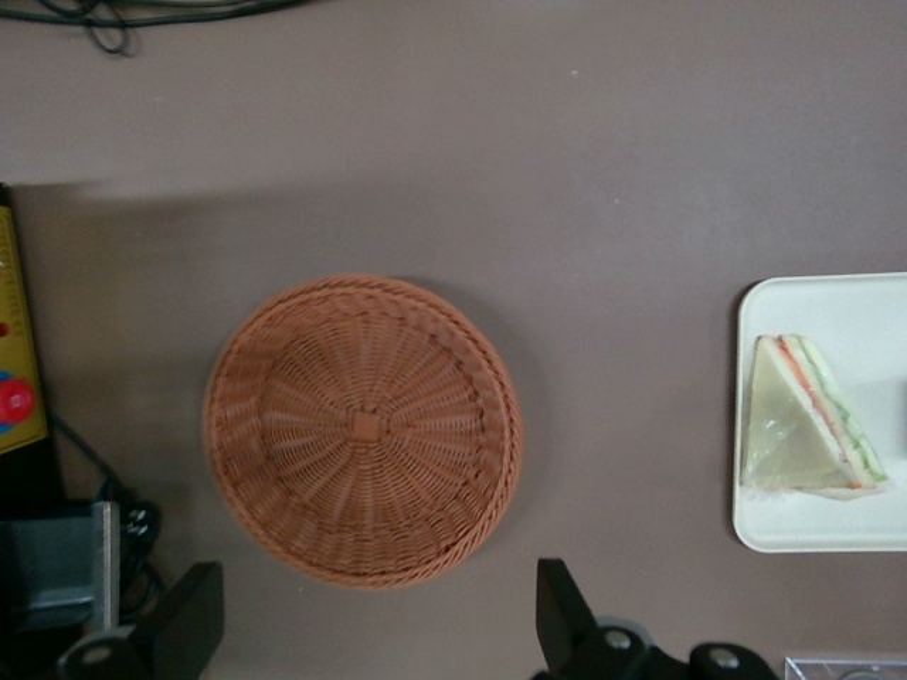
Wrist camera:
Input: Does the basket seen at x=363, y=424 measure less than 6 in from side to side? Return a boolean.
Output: false
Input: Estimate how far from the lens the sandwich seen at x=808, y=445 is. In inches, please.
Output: 18.2 in
